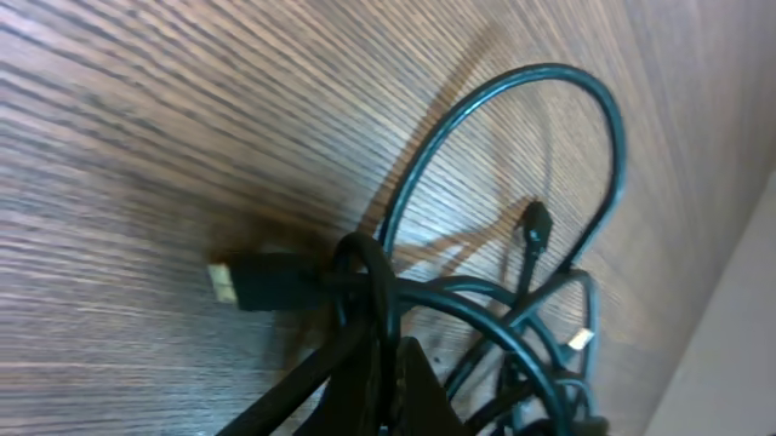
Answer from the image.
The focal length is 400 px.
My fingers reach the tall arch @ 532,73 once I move 5 cm to the right, 6 cm up and 9 cm forward.
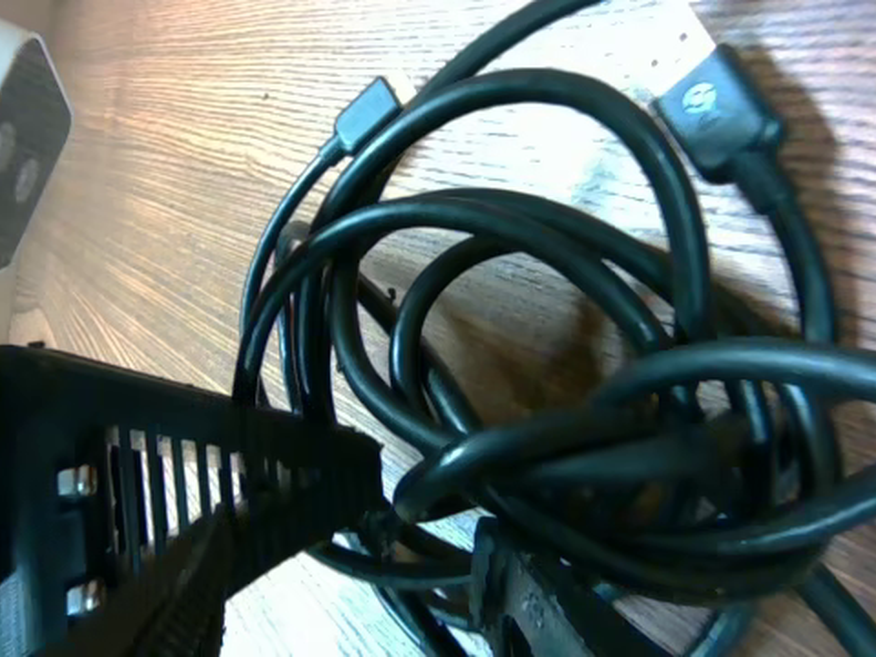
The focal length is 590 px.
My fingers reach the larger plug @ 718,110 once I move 6 cm to the right, 6 cm up and 4 cm forward.
